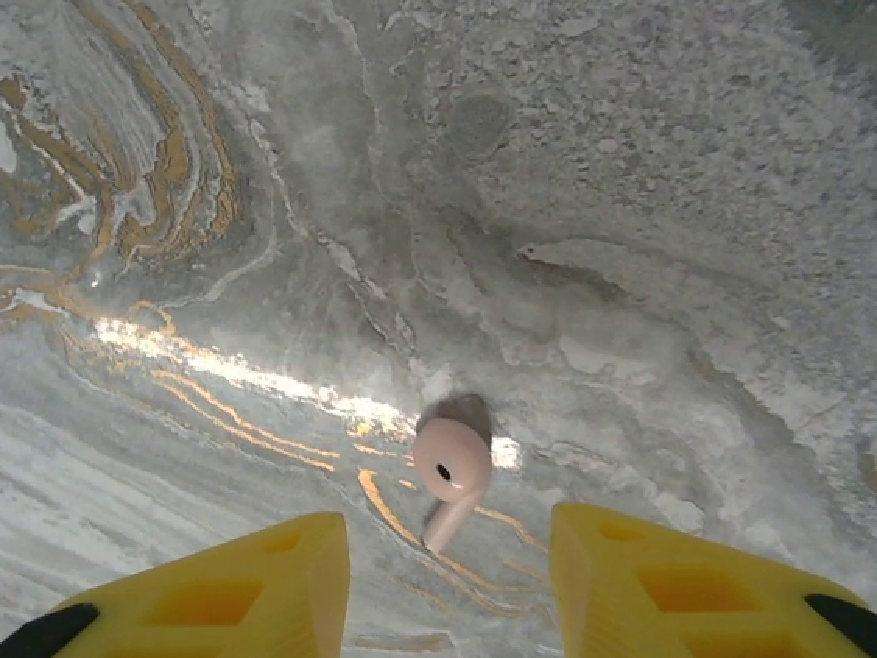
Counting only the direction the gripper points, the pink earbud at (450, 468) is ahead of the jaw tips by 1 in.
